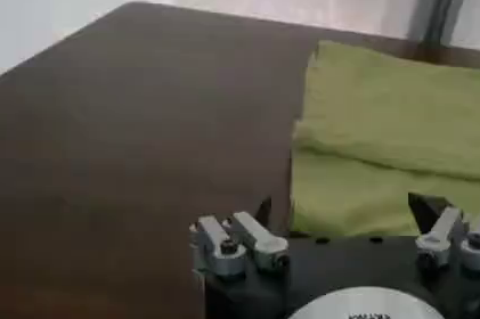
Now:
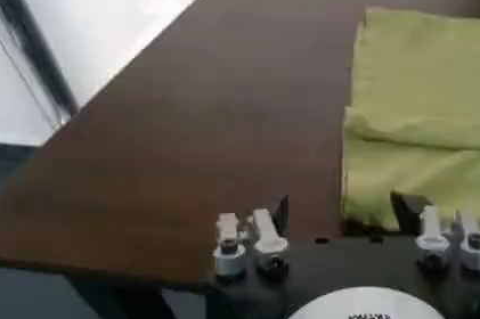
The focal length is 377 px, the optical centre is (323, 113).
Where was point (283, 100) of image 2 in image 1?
[158, 194]
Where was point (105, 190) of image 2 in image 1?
out of view
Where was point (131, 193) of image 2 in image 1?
out of view
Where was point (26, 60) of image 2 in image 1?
out of view
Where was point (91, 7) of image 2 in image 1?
out of view
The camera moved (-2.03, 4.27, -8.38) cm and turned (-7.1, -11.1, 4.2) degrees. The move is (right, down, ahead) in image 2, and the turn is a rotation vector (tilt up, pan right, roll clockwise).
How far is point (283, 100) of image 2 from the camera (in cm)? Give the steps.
In image 1: (158, 194)
Lens distortion: small
With the camera's turn undone = (158, 194) rotated by (7.1, 11.1, -4.2) degrees = (246, 151)
Disparity in y = 151 - 100 = 51 px
Pixels from centre = 151 - 113 = 38 px
Depth = (focal length × move down - pixels from centre × move ahead) / disparity = (377 × 4.27 - 38 × (-8.38)) / 51 = (1609.79 - (-318.44)) / 51 = 1928.23 / 51 = 37.8 cm
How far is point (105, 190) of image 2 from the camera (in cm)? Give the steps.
In image 1: out of view, so can't triangulate
Depth by eye ≈ 29.5 cm
